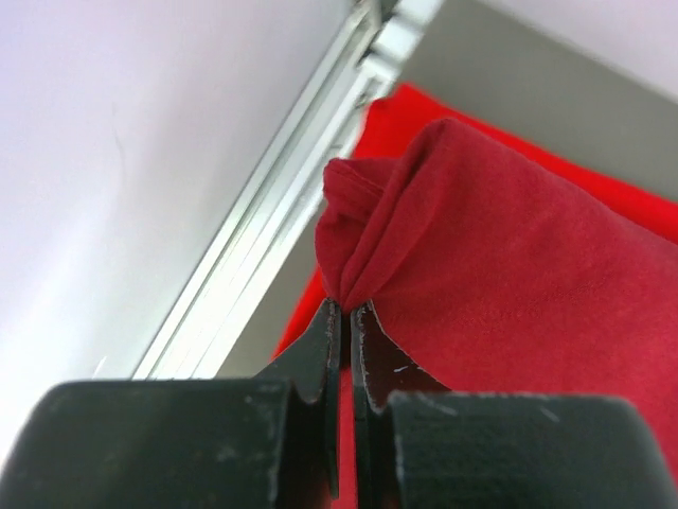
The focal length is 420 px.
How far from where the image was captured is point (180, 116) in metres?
0.203

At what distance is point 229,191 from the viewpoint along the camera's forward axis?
28.9 centimetres

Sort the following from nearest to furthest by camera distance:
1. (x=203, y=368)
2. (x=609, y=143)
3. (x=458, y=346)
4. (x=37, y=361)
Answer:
(x=458, y=346) < (x=37, y=361) < (x=609, y=143) < (x=203, y=368)

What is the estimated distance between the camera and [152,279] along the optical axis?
0.266 m

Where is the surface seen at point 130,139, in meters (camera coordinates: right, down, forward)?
(-0.095, -0.052, 0.183)

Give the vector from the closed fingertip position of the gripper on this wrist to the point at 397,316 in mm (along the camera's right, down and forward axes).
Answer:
(20, 4, 11)

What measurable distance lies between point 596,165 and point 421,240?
6.13 inches

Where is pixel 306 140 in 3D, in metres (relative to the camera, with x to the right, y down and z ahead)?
(-0.027, -0.082, 0.294)

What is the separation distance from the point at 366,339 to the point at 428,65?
215 millimetres

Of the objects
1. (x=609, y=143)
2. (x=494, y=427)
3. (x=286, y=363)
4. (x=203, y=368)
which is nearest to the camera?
(x=494, y=427)

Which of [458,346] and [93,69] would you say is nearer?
[93,69]

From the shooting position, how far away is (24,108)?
135 millimetres

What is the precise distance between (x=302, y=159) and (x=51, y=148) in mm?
165

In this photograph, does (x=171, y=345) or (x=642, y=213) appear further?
(x=171, y=345)

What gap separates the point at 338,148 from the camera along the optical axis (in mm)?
287

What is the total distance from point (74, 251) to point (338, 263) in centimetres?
13.8

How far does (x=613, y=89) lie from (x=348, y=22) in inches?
6.97

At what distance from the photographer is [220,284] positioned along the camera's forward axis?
0.981 feet

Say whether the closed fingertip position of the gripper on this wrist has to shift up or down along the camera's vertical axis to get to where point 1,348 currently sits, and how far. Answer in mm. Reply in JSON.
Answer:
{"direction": "down", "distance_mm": 23}

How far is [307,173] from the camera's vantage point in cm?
29.2

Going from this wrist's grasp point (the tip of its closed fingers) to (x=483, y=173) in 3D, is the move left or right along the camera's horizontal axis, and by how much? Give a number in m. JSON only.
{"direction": "right", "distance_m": 0.053}

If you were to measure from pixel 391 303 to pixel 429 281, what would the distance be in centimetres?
1.8

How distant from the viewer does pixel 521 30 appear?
25.5 cm

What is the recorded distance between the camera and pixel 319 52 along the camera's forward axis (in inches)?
11.25

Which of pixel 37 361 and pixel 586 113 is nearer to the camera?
pixel 37 361

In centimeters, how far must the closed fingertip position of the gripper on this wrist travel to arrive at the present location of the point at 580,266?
11.2

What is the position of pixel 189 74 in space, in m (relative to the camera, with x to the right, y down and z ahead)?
(-0.072, -0.084, 0.191)
